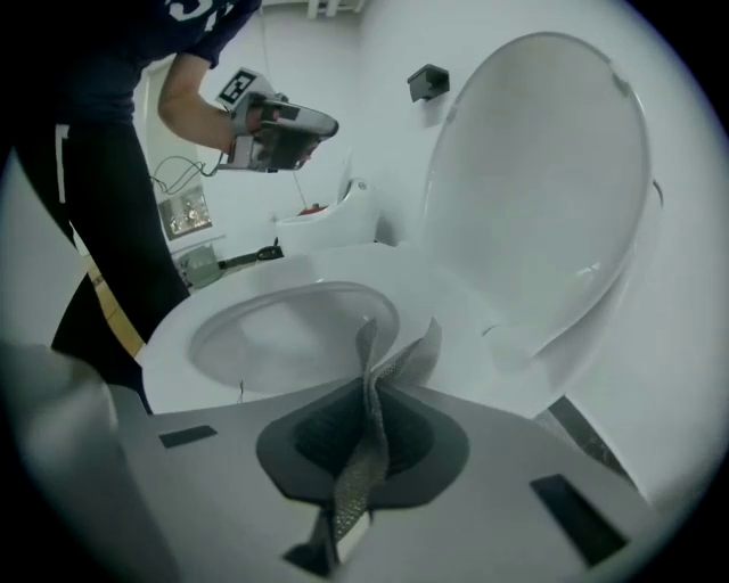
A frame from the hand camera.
[request] Range to point (404,304)? Use millimetres.
[reply] 244
[request] Give me the range from the camera to point (510,219). Use millimetres.
[reply] 179
[request] the camera and point (411,219) more than 500 mm apart?
[reply] Yes.
[request] For this image, determine the depth of point (443,248). Use millimetres.
[reply] 314
[request] Need the closer of point (396,195) and point (404,162) to the camera.
[reply] point (404,162)
